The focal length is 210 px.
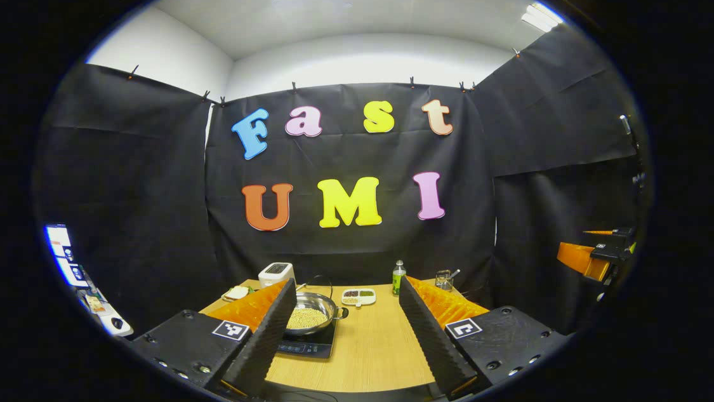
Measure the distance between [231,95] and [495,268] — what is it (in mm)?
2309

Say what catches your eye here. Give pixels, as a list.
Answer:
- desk (378,356)
- black induction cooktop (304,346)

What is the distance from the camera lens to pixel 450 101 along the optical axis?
1095 millimetres

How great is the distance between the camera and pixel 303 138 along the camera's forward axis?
111.0cm

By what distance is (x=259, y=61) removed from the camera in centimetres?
130.2

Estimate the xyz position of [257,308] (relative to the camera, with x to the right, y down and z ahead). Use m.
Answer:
(-0.056, 0.071, 0.092)

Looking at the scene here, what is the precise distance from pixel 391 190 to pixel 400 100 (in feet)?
2.131

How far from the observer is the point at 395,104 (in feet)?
3.634

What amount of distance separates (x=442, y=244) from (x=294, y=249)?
0.836 meters

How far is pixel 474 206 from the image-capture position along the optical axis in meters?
1.035

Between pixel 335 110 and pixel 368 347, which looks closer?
pixel 368 347

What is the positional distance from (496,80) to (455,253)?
4.085ft

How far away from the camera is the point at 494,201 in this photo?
1.006 meters

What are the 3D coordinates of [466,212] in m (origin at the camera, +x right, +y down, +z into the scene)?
(0.627, 0.079, 1.047)

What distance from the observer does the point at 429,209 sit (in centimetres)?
107.1

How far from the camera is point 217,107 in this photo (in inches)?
44.14

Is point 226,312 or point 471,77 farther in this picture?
point 471,77

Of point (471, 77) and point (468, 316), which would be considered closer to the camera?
point (468, 316)
